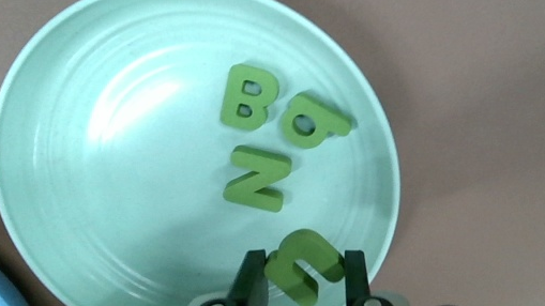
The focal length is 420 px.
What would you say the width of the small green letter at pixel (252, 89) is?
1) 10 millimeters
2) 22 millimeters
2

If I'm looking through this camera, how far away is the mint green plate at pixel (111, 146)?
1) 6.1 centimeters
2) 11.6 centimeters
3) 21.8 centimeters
3

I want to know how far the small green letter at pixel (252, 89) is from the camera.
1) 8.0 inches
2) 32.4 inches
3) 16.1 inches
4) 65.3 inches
1

